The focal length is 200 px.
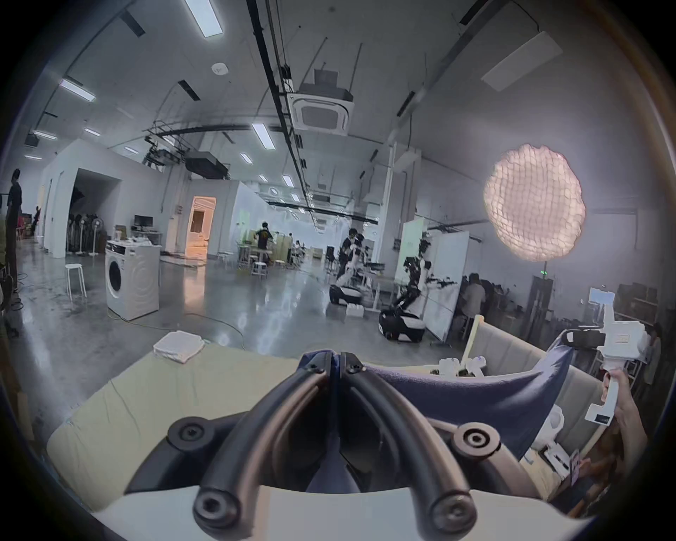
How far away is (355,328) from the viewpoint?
3.034 m

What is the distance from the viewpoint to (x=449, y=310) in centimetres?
276.5

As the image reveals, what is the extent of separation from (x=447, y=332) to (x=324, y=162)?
292.15 inches

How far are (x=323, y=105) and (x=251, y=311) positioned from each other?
3.365 m

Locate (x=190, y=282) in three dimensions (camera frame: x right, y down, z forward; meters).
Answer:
(-3.113, 0.238, 3.452)

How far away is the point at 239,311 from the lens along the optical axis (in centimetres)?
278.6

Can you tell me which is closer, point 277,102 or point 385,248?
point 277,102

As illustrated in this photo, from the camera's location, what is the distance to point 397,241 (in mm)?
6092

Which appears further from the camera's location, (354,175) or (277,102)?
(354,175)

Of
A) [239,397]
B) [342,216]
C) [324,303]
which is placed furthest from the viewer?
[342,216]

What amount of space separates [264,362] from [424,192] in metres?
7.351

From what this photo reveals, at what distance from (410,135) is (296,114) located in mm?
4063

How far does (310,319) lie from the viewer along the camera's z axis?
3.129 m

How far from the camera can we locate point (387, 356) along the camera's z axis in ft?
7.253

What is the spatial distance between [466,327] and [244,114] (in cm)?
793.4

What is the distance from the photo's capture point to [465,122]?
11.445ft

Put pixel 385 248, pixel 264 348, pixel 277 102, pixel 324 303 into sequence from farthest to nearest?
pixel 385 248
pixel 324 303
pixel 277 102
pixel 264 348

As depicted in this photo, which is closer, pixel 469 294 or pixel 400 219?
pixel 469 294

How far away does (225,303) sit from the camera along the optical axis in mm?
2965

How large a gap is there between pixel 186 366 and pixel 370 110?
6.258 m

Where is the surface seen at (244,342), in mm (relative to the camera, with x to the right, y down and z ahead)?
(-1027, 772, 1936)

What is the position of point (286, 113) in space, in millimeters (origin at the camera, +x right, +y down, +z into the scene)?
(-1062, -3210, 3134)

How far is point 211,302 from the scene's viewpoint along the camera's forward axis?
110.41 inches
